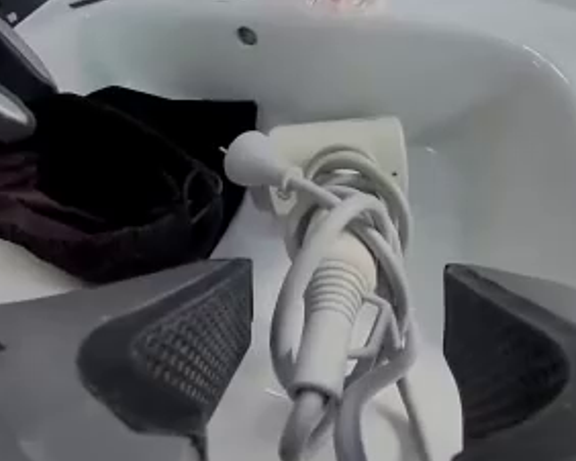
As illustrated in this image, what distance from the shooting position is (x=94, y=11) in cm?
28.2

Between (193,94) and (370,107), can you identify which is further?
(193,94)

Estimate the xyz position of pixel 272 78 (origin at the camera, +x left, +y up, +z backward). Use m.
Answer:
(0.018, 0.140, -0.269)

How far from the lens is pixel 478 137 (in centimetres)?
21.8

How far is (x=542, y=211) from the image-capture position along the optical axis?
0.157m

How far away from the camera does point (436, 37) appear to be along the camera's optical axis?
0.597 ft

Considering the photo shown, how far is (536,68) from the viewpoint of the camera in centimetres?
15.3

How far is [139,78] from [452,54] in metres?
0.342

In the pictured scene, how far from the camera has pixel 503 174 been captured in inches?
7.69

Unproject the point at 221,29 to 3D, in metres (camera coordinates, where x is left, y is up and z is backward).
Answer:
(0.070, 0.179, -0.247)

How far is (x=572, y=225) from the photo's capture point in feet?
0.436

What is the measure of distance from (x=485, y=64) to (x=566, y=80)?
63 mm

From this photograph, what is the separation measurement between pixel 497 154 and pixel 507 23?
0.110 meters

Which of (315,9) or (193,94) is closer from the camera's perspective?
(315,9)

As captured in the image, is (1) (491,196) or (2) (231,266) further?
(1) (491,196)

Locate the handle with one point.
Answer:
(331, 215)

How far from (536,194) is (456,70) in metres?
0.114

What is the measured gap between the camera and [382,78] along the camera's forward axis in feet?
0.741
